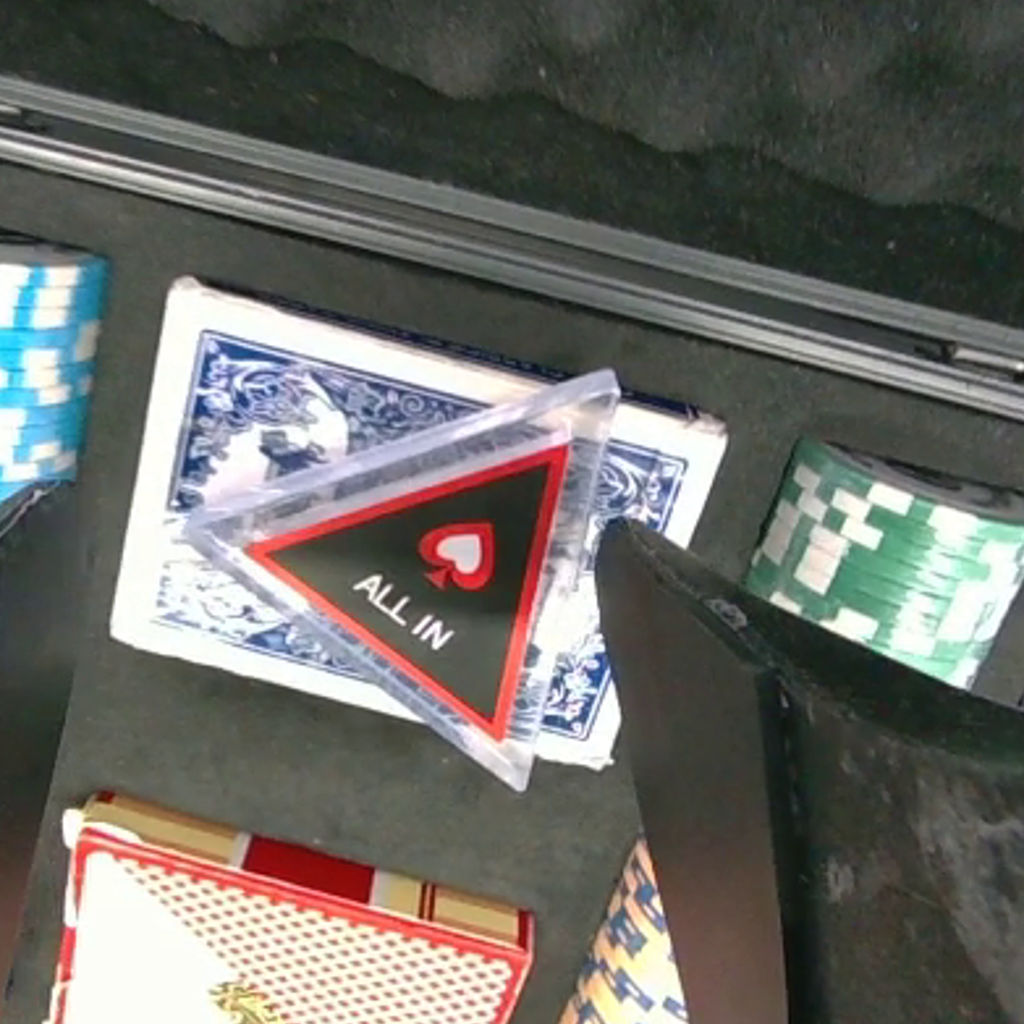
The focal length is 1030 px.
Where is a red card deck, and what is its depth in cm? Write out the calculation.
Pixel: (216, 928)
Edge pixels: (66, 912), (525, 912)
Size in pixels = 525 - 66 = 459 px
Actual size ≈ 9.1 cm
Distance = focal length * actual size / size in pixels = 1030 * 9.1 / 459 = 20.4 cm
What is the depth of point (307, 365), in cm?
16.2
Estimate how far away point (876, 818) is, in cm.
6.5
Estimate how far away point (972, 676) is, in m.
0.161
